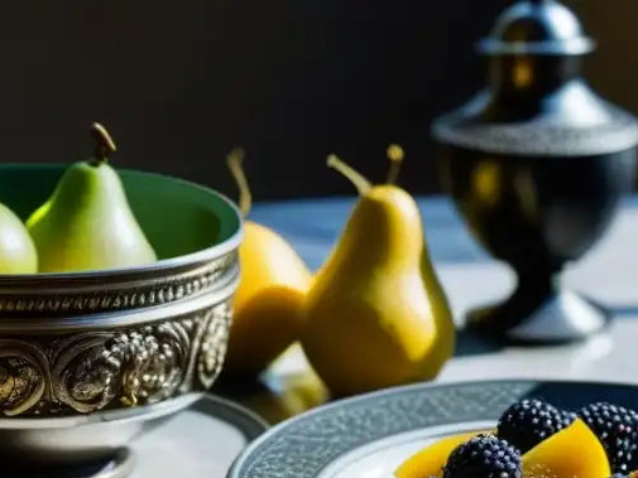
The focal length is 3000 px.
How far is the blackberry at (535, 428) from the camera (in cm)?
114.2
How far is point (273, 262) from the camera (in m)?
1.34
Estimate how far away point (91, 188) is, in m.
1.17
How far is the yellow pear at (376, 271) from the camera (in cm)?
131.2
